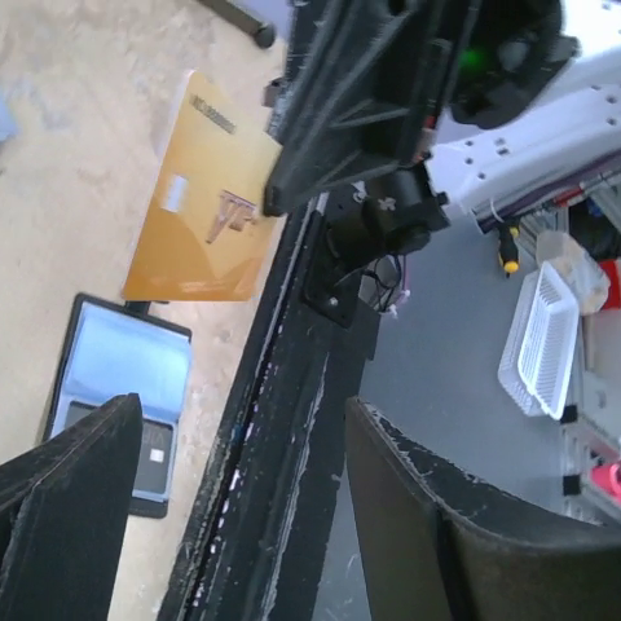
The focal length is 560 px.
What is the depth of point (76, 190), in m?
0.474
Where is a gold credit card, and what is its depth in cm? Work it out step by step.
Pixel: (206, 236)
Opposite edges: (187, 299), (243, 112)
Size in pixels = √((243 - 187)² + (299 - 112)²) = 195 px
Physical size ≈ 5.6 cm
Depth = focal length · physical size / size in pixels = 560 · 5.6 / 195 = 16.1 cm
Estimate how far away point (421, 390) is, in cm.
65.8
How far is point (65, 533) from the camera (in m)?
0.088
